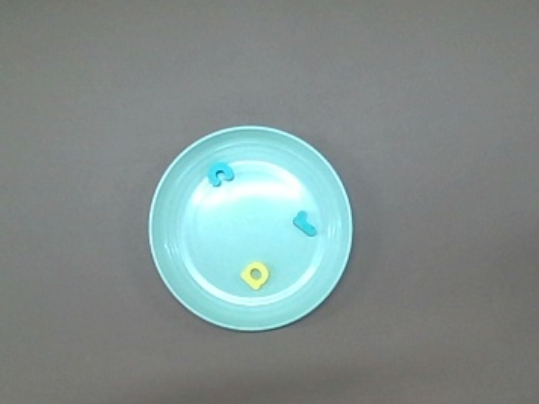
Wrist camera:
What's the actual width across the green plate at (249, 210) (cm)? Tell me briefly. In reality, the green plate at (249, 210) is 19 cm wide.
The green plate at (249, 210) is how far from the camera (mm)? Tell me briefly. In this image, the depth of the green plate at (249, 210) is roughly 583 mm.
